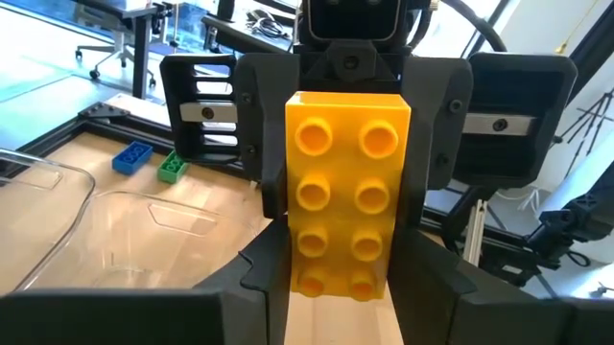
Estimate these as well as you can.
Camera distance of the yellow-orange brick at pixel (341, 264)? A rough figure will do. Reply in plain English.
Along the camera's viewing axis, the yellow-orange brick at pixel (341, 264) is 10 cm out.
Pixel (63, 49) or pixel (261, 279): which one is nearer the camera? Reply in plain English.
Of pixel (63, 49) and pixel (261, 279), nearest the camera position is pixel (261, 279).
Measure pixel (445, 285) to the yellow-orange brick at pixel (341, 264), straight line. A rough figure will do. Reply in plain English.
As the crow flies, pixel (445, 285) to the yellow-orange brick at pixel (341, 264) is 4 cm.
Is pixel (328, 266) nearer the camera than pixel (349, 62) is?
Yes
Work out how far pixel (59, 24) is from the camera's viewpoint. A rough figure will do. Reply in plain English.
Pixel (59, 24) appears at a camera distance of 275 cm.
